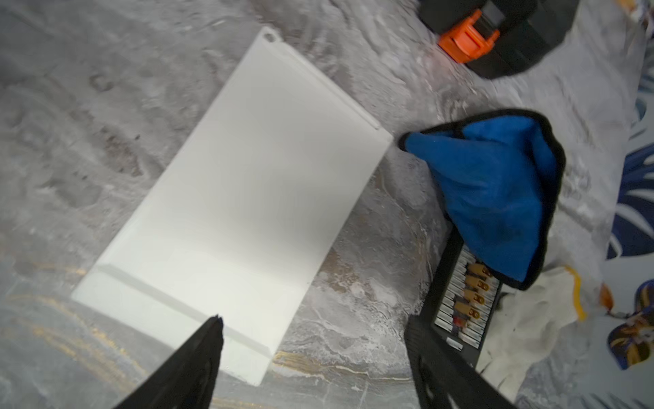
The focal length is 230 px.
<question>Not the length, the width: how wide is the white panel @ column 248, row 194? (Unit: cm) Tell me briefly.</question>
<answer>The physical width of the white panel @ column 248, row 194 comes out to 15.3 cm.</answer>
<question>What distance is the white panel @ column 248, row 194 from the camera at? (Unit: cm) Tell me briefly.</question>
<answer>In camera coordinates, the white panel @ column 248, row 194 has a depth of 20.2 cm.</answer>
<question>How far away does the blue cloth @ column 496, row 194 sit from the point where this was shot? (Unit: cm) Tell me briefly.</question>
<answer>The z-distance from the camera to the blue cloth @ column 496, row 194 is 22.7 cm.</answer>
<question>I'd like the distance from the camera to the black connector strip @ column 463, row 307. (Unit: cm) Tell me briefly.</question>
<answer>The black connector strip @ column 463, row 307 lies at roughly 24.3 cm from the camera.</answer>
